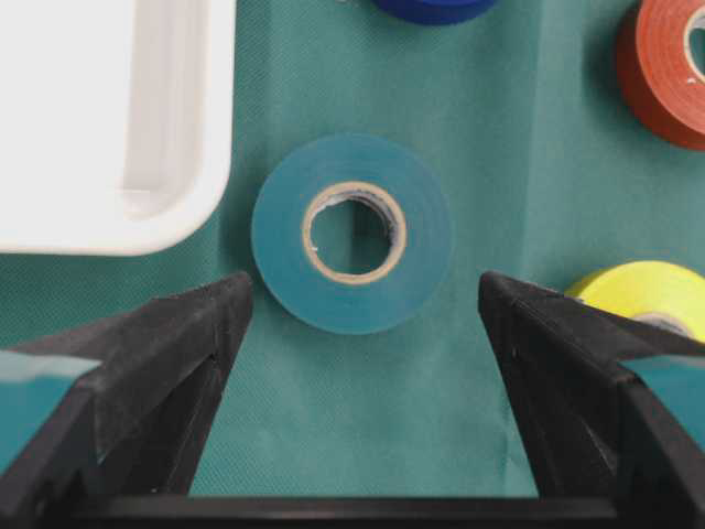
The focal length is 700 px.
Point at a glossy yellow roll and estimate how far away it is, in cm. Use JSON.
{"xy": [662, 294], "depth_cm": 25.7}
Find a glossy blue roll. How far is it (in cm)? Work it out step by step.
Location: (332, 305)
Opposite edges: (351, 135), (351, 333)
Size in pixels = 333 - 135 = 198 px
True size ~ 7.1 cm
Distance from the camera = focal length * true size / size in pixels = 700 * 7.1 / 198 = 25.1 cm
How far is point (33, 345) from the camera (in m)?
0.111
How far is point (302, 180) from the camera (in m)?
0.250
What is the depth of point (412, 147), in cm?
27.4
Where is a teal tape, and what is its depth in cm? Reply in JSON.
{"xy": [674, 377], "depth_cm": 9.2}
